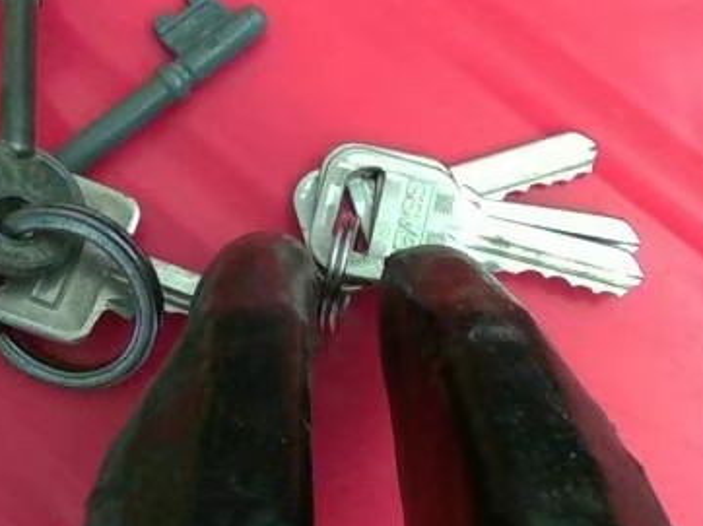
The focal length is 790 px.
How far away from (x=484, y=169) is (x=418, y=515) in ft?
0.19

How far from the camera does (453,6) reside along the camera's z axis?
0.422 ft

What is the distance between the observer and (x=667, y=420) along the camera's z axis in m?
0.12

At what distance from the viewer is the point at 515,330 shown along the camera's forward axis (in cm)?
7.5

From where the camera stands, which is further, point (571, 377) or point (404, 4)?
point (404, 4)

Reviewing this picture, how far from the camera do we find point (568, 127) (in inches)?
4.93

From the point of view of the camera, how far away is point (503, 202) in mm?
119

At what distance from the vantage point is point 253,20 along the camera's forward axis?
12.0cm

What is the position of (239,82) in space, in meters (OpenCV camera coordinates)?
(-0.018, -0.029, 0.122)

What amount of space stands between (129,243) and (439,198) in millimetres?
45

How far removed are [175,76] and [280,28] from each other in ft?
0.07

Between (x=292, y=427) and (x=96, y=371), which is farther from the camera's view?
(x=96, y=371)

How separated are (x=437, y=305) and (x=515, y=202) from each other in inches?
1.54

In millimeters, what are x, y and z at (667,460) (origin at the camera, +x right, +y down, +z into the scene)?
(44, 28, 115)

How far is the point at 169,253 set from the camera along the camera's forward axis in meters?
0.12

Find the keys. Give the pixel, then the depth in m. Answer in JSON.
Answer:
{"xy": [47, 224], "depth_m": 0.101}

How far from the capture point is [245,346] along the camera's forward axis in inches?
2.68

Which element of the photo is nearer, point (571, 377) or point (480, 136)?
point (571, 377)
